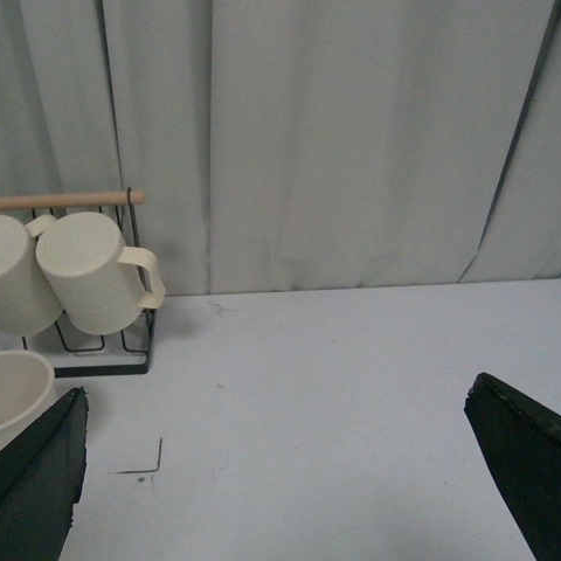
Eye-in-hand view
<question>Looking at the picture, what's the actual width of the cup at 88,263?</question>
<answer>0.080 m</answer>
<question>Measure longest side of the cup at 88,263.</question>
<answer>0.118 m</answer>
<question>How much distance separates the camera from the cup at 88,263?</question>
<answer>0.393 m</answer>
